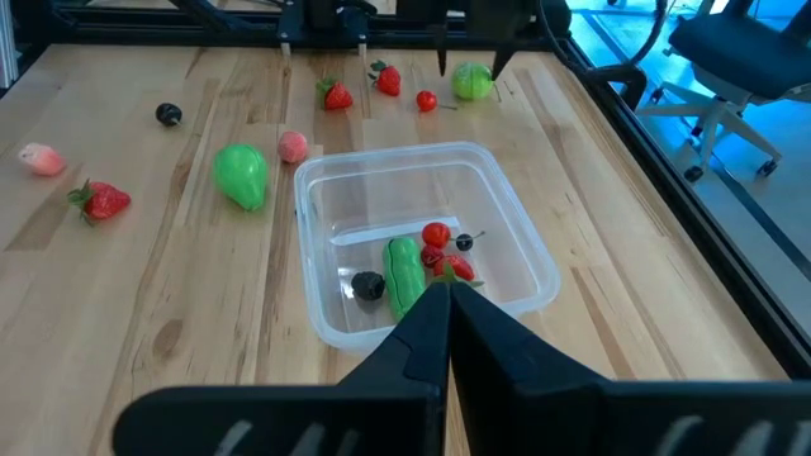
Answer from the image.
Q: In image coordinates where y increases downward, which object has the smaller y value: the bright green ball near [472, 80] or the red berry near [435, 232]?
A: the bright green ball
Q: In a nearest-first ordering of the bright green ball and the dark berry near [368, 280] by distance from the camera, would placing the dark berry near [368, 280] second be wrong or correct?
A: wrong
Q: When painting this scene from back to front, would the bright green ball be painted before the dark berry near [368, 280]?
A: yes
